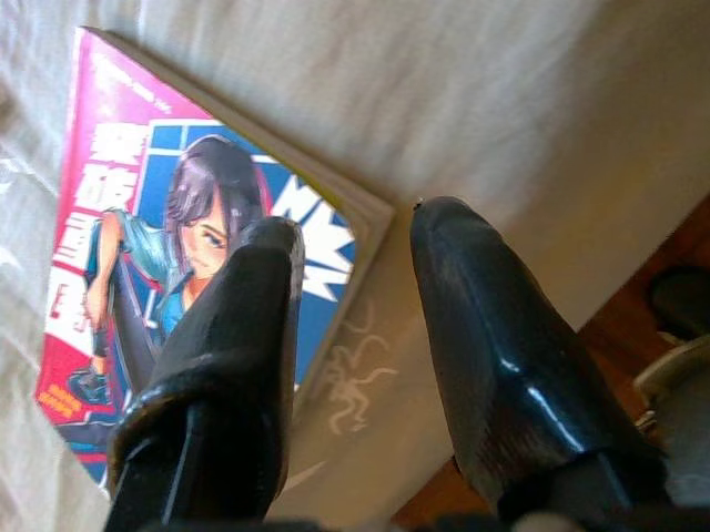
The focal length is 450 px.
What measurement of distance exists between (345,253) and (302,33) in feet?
0.222

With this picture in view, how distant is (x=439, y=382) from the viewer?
9.9 cm

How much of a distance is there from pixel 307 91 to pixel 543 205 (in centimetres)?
7.7

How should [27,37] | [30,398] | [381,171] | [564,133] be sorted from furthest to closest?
1. [30,398]
2. [27,37]
3. [381,171]
4. [564,133]

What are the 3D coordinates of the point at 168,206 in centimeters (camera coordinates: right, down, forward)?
(-6.8, -2.1, 16.2)

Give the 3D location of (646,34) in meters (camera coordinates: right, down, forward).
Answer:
(0.067, -0.052, 0.099)

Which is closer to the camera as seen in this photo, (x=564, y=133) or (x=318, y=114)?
(x=564, y=133)

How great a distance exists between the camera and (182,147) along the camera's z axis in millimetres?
153

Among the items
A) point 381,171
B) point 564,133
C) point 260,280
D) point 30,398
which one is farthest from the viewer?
point 30,398

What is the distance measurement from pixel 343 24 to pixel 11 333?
0.243 meters

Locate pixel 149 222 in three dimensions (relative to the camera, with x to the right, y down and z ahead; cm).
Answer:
(-7.8, -1.6, 16.9)

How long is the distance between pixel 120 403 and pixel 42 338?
6.3 centimetres

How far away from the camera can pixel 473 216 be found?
0.100 m

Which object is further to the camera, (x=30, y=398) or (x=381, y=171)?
(x=30, y=398)

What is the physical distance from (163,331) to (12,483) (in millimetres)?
203

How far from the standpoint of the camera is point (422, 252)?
0.345ft

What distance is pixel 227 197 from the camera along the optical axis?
0.147 meters

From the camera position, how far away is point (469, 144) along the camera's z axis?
119 millimetres

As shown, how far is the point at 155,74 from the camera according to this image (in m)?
0.154

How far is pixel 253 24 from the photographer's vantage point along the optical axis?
0.457 feet

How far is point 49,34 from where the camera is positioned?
0.597ft

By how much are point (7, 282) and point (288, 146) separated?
0.630 ft

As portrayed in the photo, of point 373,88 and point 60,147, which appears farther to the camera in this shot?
point 60,147
